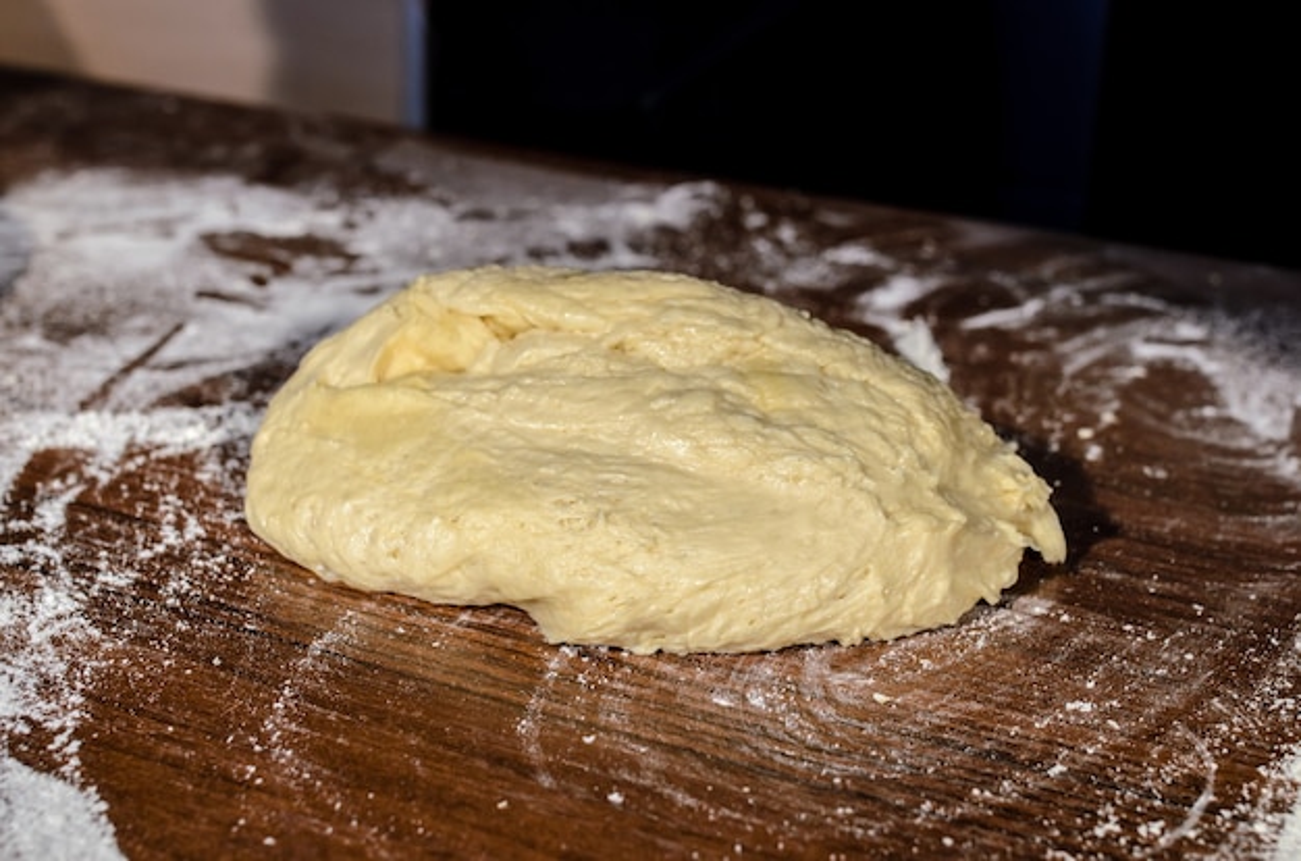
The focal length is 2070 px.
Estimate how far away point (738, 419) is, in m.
0.623
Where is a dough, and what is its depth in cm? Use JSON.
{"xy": [639, 468], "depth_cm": 61.5}
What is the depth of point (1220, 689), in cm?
60.4
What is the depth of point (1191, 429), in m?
0.736
